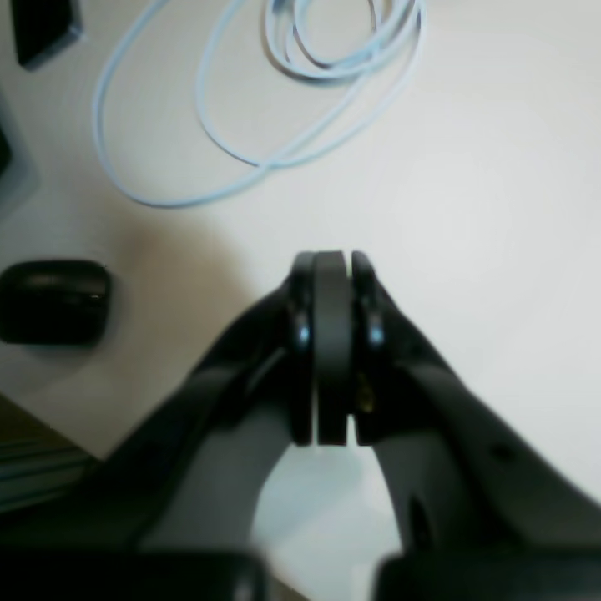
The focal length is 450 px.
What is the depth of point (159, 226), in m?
0.342
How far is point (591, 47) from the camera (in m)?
0.234
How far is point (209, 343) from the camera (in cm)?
30.0
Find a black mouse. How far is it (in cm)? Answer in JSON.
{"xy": [49, 301], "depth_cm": 32.2}
